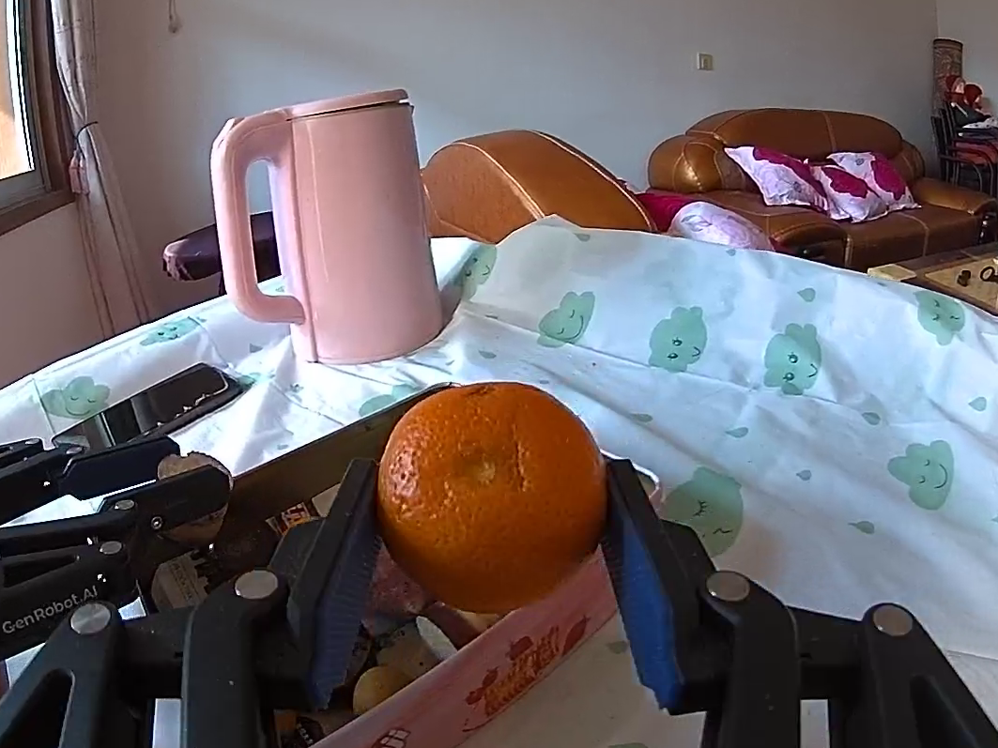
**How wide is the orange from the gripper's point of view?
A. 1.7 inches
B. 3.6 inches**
A

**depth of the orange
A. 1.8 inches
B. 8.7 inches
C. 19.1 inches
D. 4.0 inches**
D

